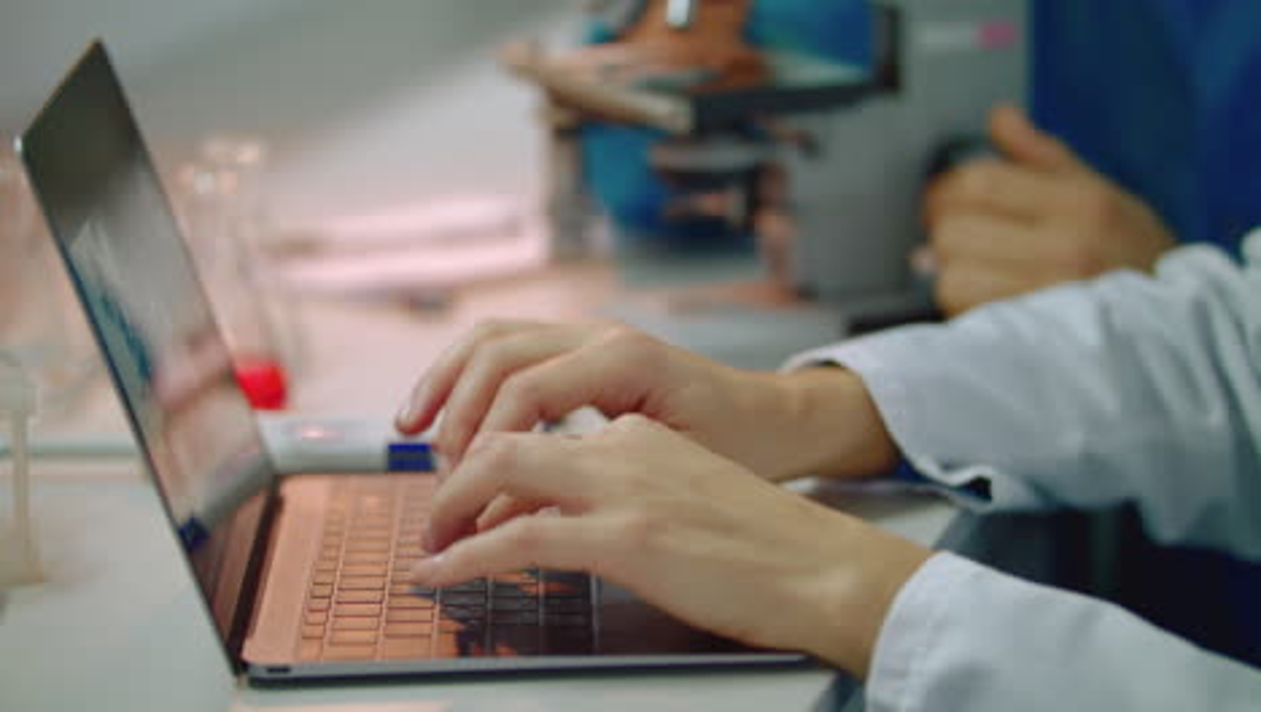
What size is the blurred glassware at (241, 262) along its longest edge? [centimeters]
15.7
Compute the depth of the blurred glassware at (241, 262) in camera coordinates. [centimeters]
104.5
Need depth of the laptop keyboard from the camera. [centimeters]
64.1
